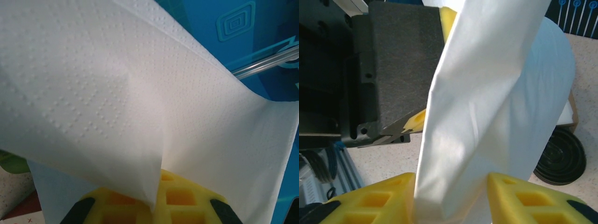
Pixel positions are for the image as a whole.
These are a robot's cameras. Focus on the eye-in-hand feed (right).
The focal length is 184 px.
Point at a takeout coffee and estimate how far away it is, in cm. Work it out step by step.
Location: (560, 156)
Edges: (552, 184), (575, 136)
Size in pixels = sqrt((575 - 552)^2 + (184 - 136)^2) = 53 px
Actual size: about 9.3 cm
Depth = focal length * actual size / size in pixels = 184 * 9.3 / 53 = 32.3 cm
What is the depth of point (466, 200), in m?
0.09
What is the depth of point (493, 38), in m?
0.07
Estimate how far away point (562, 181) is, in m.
0.30
